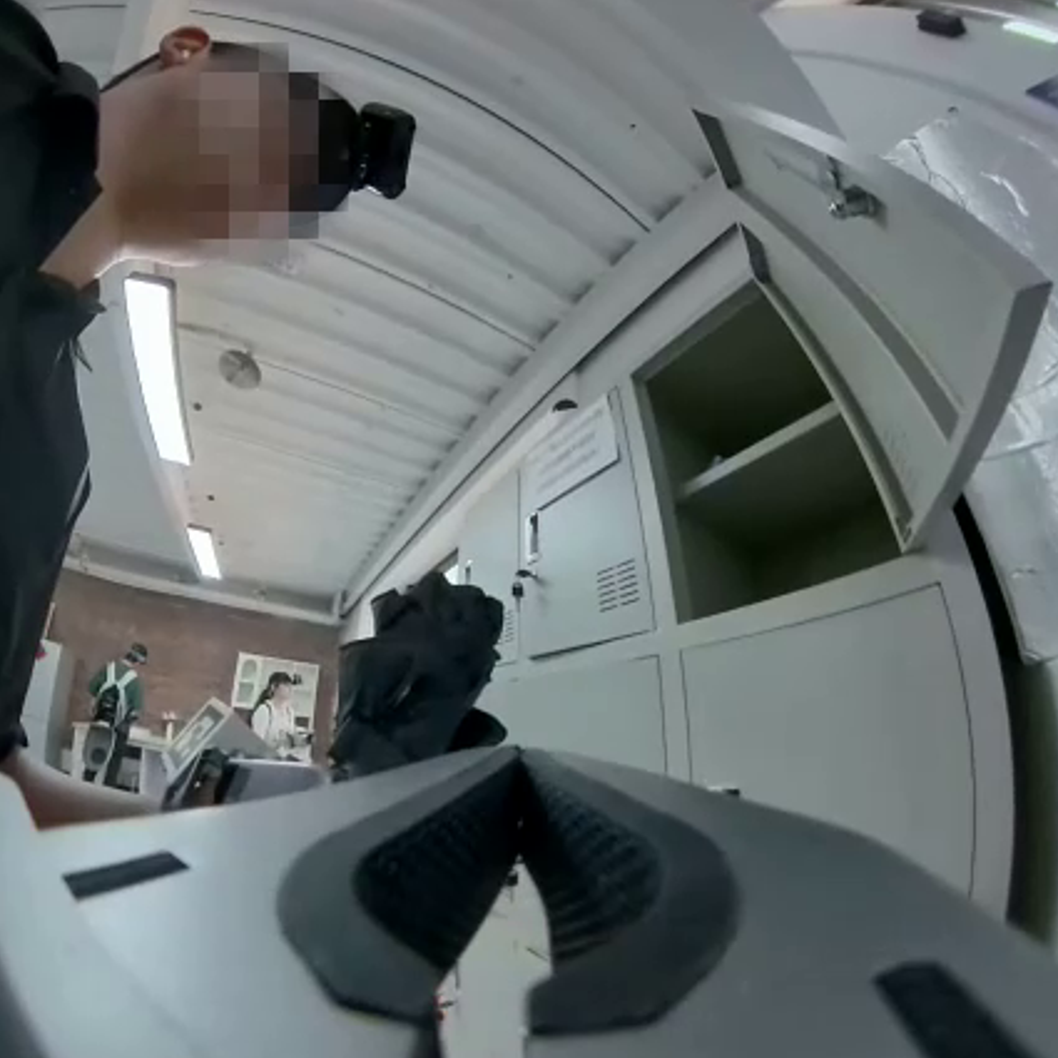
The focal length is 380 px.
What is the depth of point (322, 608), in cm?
400.7
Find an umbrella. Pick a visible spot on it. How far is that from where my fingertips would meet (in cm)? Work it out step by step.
Where the fingertips would meet: pixel (510, 749), depth ≈ 10.7 cm
Umbrella: pixel (411, 655), depth ≈ 22.4 cm
Ahead = object depth - fingertip depth = 22.4 - 10.7 = 11.7 cm
Right of the fingertips ≈ -6.8 cm
Down from the fingertips ≈ -0.1 cm
Total distance = √(ahead² + right² + down²) = √(11.7² + (-6.8)² + (-0.1)²) = 13.5 cm
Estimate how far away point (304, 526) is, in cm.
291.8
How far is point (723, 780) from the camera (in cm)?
32.5
